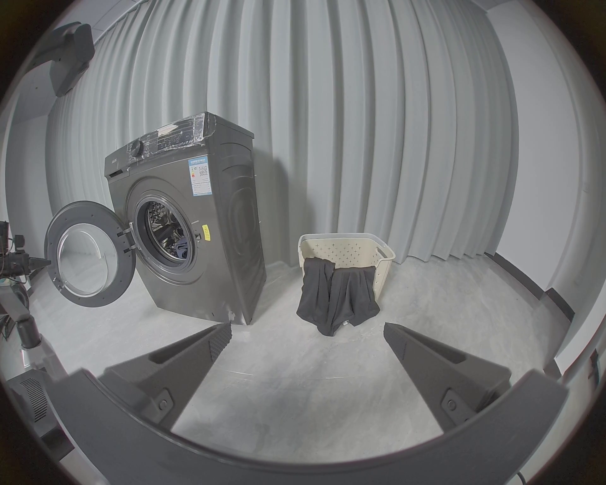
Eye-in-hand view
1. How much farther than point <362, 367> is the basket @ <348, 253> from the camera?
A: 0.31 metres
B: 0.15 metres
A
2. If I drew a straight line from point <321, 303> to the basket @ <348, 253>, how long would it be?
A: 0.09 metres
B: 0.72 metres
C: 0.36 metres
D: 0.18 metres
C
3. What's the distance from my viewpoint to point <392, 361>?
A: 1.11 metres
B: 0.52 metres
B
4. what is distance of point <172, 241> to the camera
A: 1.50 metres
B: 0.82 metres
B
5. distance camera point <228, 147>
A: 0.76 metres
B: 1.21 metres
C: 1.93 metres
D: 0.48 metres
D
6. Say the depth of point <213, 239>.
A: 0.49 metres
B: 0.12 metres
C: 0.24 metres
D: 1.00 metres
A
7. Distance from point <362, 367> to point <228, 147>?
A: 5.61 metres
B: 1.69 metres
C: 3.08 metres
D: 0.93 metres
D
